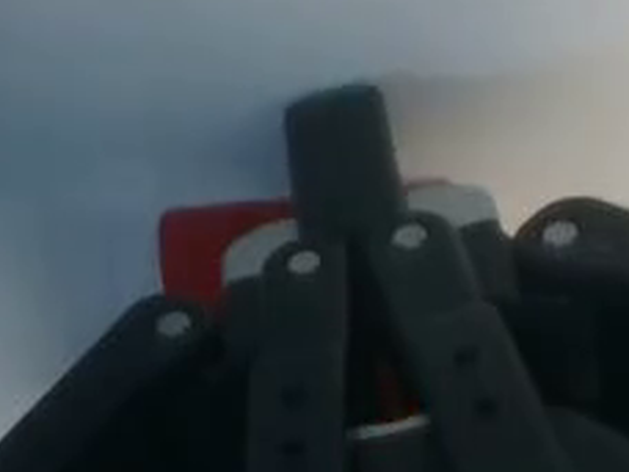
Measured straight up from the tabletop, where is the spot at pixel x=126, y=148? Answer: 0 millimeters
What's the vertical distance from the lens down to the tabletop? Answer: 195 millimeters
